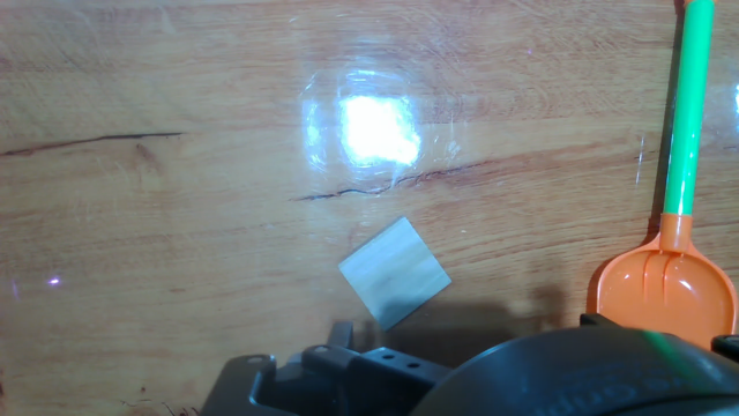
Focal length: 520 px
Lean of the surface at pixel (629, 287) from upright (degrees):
84
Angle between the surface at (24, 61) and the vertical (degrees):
90
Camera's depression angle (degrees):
89
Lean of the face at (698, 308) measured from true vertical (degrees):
56
